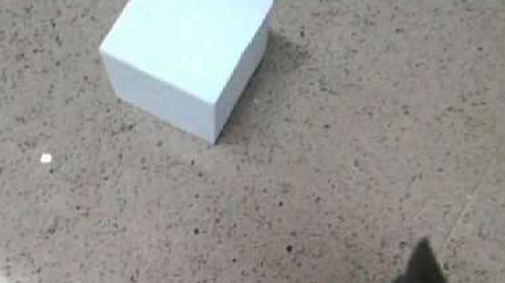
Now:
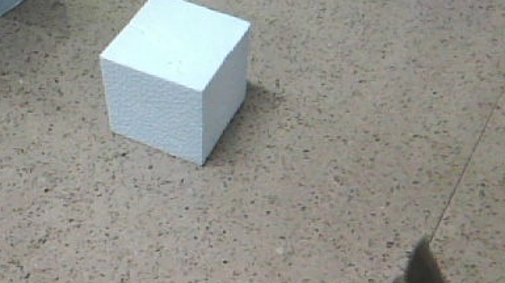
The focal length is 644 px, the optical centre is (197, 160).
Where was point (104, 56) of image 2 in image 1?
[105, 48]
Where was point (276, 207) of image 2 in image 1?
[289, 197]
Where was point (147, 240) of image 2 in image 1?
[156, 233]
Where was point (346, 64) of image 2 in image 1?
[384, 5]
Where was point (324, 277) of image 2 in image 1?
[332, 280]
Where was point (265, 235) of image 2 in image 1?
[276, 230]
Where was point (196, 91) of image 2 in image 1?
[207, 103]
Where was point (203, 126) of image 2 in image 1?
[216, 121]
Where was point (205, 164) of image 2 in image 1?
[217, 142]
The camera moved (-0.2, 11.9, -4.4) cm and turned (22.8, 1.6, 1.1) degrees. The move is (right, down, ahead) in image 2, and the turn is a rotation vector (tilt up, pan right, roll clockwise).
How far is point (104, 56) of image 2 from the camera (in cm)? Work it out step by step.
Match in image 1: (105, 48)
Lens distortion: small
With the camera's turn undone = (105, 48) rotated by (-22.8, -1.6, -1.1) degrees = (86, 310)
Parallax in y = 310 - 56 = 254 px
Pixels from centre = 310 - 160 = 150 px
Depth = (focal length * move down - pixels from centre * move ahead) / parallax = (644 * 11.9 - 150 * (-4.4)) / 254 = (7663.6 - (-660)) / 254 = 8323.6 / 254 = 32.8 cm
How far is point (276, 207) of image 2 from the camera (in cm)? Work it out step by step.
Match in image 1: (289, 197)
Lens distortion: small
With the camera's turn undone = (289, 197) rotated by (-22.8, -1.6, -1.1) degrees = (283, 473)
Parallax in y = 473 - 207 = 266 px
Pixels from centre = 473 - 160 = 313 px
Depth = (focal length * move down - pixels from centre * move ahead) / parallax = (644 * 11.9 - 313 * (-4.4)) / 266 = (7663.6 - (-1377.2)) / 266 = 9040.8 / 266 = 34.0 cm
